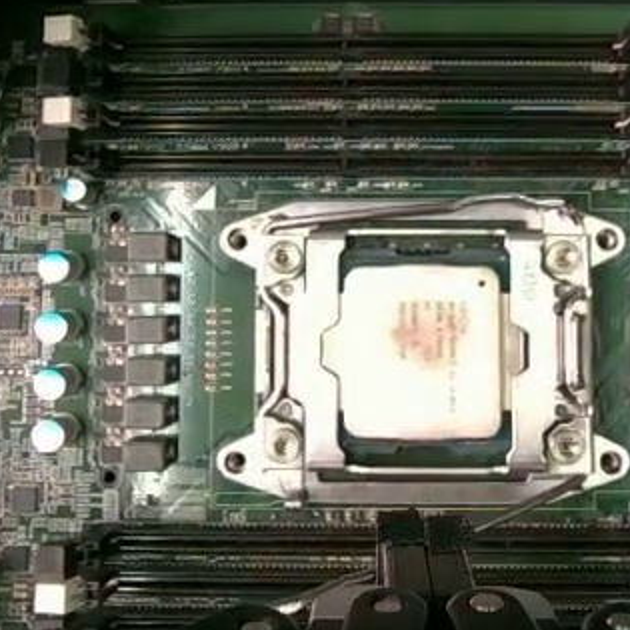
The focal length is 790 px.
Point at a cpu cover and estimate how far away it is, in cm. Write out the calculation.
Location: (301, 353)
Edges: (257, 356), (591, 347)
Size in pixels = √((591 − 257)² + (356 − 347)²) = 334 px
Actual size ≈ 8.2 cm
Depth = focal length × actual size ÷ size in pixels = 790 × 8.2 ÷ 334 = 19.4 cm
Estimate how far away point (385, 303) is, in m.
0.19
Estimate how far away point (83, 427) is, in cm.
19.9
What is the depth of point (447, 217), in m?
0.20
